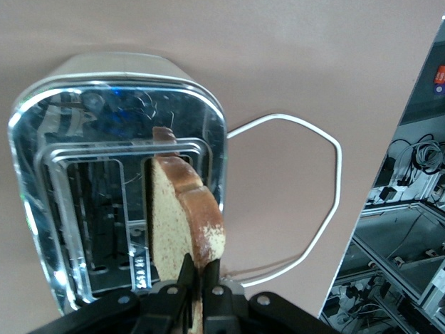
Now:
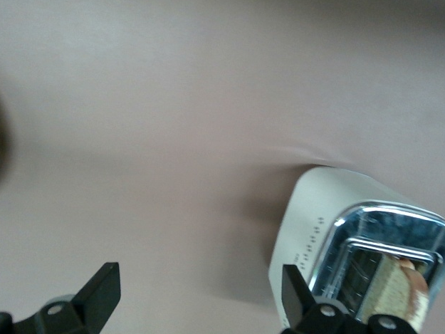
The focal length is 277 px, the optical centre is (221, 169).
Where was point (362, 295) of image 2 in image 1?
[124, 225]
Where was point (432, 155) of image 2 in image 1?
[242, 13]
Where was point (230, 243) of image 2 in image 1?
[11, 195]
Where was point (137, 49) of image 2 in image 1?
out of view
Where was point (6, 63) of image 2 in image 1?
out of view
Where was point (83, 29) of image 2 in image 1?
out of view
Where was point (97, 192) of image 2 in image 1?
out of view
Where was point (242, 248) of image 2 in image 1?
hidden
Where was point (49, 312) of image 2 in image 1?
on the gripper
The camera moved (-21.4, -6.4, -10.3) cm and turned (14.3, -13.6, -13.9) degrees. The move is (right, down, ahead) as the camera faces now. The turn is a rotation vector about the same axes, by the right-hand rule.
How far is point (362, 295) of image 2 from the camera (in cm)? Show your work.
Match in image 1: (124, 225)
Lens distortion: small
Without the rotation = (124, 225) rotated by (-14.3, 13.6, 13.9) degrees = (170, 278)
Parallax in x = 170 − 362 = -192 px
Pixels from centre = 170 − 221 = -51 px
Depth = (focal length × move right − pixels from centre × move ahead) / parallax = (277 × (-21.4) − (-51) × (-10.3)) / (-192) = (-5927.8 − 525.3) / (-192) = -6453.1 / (-192) = 33.6 cm
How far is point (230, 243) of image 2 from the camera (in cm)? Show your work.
Match in image 1: (11, 195)
Lens distortion: small
Without the rotation = (11, 195) rotated by (-14.3, 13.6, 13.9) degrees = (87, 219)
Parallax in x = 87 − 230 = -143 px
Pixels from centre = 87 − 221 = -134 px
Depth = (focal length × move right − pixels from centre × move ahead) / parallax = (277 × (-21.4) − (-134) × (-10.3)) / (-143) = (-5927.8 − 1380.2) / (-143) = -7308 / (-143) = 51.1 cm
